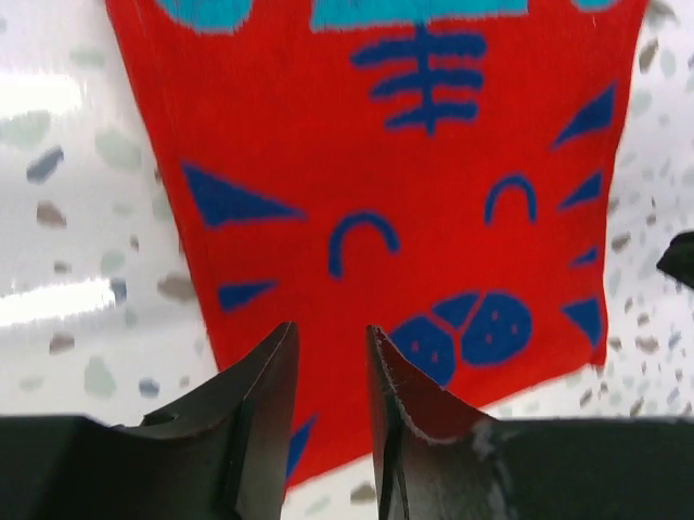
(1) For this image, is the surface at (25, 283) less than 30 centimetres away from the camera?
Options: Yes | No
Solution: Yes
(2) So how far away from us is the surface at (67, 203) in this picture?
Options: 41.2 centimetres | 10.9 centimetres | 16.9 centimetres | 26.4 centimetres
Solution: 16.9 centimetres
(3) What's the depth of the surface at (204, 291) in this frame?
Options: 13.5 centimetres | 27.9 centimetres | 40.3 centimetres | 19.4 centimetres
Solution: 19.4 centimetres
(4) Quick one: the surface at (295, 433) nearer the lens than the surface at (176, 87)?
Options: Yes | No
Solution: No
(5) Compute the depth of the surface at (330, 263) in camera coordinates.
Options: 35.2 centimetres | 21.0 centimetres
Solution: 21.0 centimetres
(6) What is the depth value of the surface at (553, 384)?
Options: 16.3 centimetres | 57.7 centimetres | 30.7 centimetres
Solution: 30.7 centimetres
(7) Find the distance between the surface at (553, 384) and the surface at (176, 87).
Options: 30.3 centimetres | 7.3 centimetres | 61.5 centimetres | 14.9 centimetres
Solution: 30.3 centimetres
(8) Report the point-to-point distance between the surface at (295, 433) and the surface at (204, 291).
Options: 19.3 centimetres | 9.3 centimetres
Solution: 9.3 centimetres
